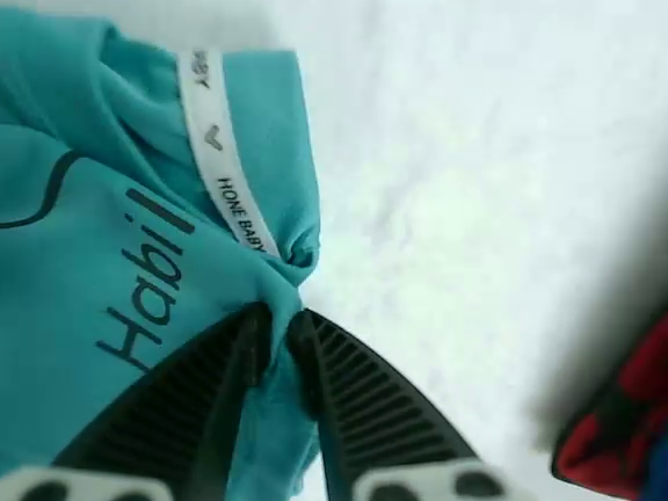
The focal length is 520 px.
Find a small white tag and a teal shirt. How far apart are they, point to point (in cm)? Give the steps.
Small white tag: pixel (200, 66), depth ≈ 12.3 cm
Teal shirt: pixel (84, 252), depth ≈ 13.3 cm
Gap in the image plane ≈ 5.4 cm
Depth gap = 13.3 - 12.3 = 1.0 cm
Distance = sqrt(gap in the image plane^2 + depth gap^2) = sqrt(5.4^2 + 1.0^2) = 5.5 cm
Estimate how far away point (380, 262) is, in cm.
15.5
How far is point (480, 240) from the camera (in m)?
0.15
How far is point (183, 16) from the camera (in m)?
0.12
